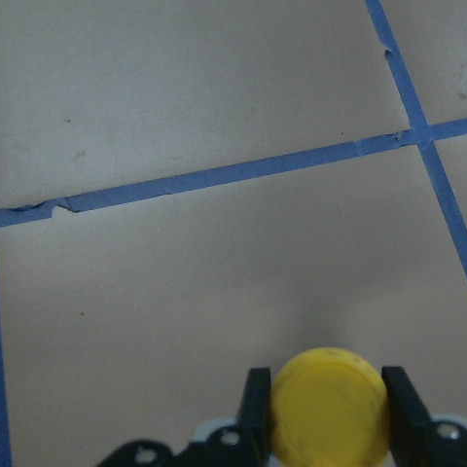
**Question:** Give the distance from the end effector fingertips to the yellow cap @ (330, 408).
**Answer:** 20 mm.

